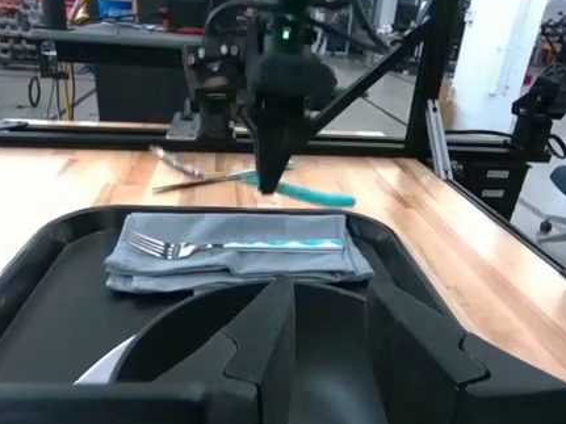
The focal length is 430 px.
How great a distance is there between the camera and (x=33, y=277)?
0.374m

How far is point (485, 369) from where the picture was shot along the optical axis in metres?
0.061

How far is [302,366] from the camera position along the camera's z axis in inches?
11.76

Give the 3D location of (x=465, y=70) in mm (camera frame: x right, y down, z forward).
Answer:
(1674, -1300, 3874)

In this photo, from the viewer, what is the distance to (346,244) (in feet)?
1.405

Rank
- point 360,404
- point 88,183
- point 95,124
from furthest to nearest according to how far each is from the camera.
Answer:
point 95,124 → point 88,183 → point 360,404

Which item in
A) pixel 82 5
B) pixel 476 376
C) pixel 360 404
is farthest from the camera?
pixel 82 5

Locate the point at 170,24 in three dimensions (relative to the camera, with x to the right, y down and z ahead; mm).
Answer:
(-326, -543, 1246)

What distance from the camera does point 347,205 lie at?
57.2 cm

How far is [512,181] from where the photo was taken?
0.852m

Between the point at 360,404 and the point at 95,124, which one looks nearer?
the point at 360,404

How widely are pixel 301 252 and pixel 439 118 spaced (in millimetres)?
473

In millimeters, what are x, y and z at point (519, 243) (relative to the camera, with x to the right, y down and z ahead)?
(286, 38, 505)

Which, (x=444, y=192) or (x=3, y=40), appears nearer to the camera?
(x=444, y=192)

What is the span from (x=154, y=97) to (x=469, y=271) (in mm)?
1525

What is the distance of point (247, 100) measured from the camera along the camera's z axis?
357 mm

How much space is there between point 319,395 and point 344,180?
418 mm

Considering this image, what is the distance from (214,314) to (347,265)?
0.489 ft

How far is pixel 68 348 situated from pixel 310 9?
319 millimetres

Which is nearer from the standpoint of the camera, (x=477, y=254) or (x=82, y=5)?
(x=477, y=254)

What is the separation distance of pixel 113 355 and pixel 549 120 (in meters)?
0.857

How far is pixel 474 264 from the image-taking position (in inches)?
17.86

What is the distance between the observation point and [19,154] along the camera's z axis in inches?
25.98
